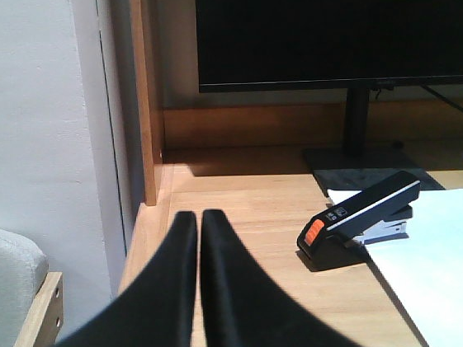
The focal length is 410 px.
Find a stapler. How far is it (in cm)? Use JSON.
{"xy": [374, 216], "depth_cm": 45.0}
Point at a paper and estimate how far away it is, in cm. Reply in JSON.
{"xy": [427, 267], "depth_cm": 43.3}
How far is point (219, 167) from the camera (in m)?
0.708
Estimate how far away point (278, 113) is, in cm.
76.8
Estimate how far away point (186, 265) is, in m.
0.084
